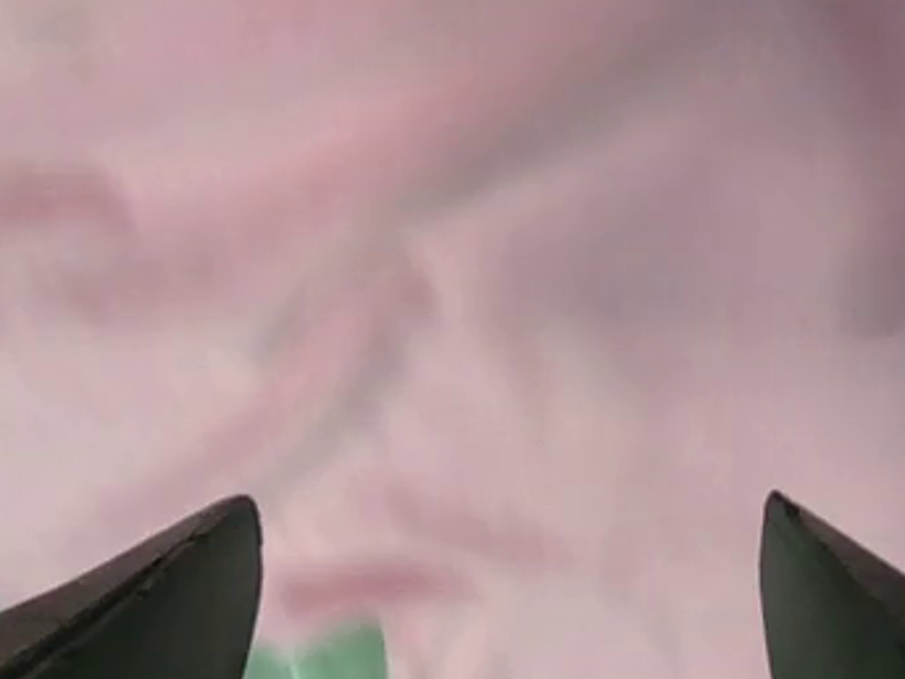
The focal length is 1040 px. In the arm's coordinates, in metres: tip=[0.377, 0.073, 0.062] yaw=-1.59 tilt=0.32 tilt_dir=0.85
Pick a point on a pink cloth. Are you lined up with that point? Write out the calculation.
Pink cloth: at (495, 169)
Going straight down, the gripper lands at: (581, 334)
Gap right in the picture ≈ -0.015 m
Gap up in the picture ≈ 0.031 m
Picture right, in the arm's axes = (cos(yaw), sin(yaw)) = (cos(-1.59), sin(-1.59)) = (-0.019, -1.000)
Picture up, in the arm's axes = (-sin(yaw), cos(yaw)) = (1.000, -0.019)
Move = gap right · picture right + gap up · picture up = -0.015 · (-0.019, -1.000) + 0.031 · (1.000, -0.019) = (0.031, 0.014) m
Target = tip + move = (0.377, 0.073) + (0.031, 0.014) = (0.408, 0.087) m
Distance to move = √(0.031² + 0.014²) = 0.034 m
Lined up (within 0.02 m)? 0.034 ≥ 0.02, so no
